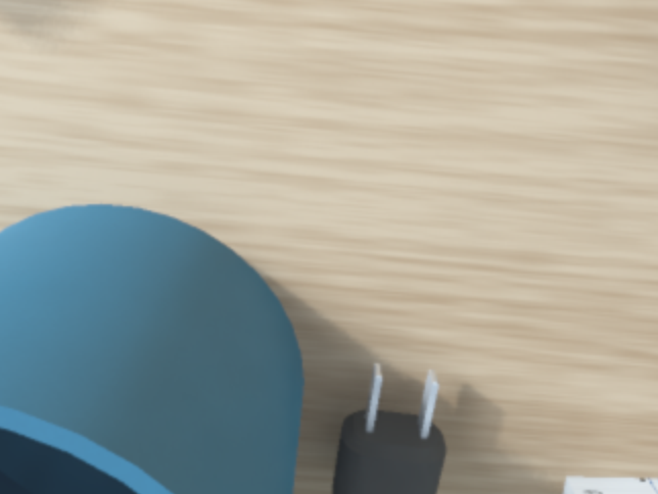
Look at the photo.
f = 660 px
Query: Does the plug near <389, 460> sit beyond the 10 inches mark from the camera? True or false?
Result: False
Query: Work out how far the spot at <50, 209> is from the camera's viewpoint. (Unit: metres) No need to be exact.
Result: 0.15
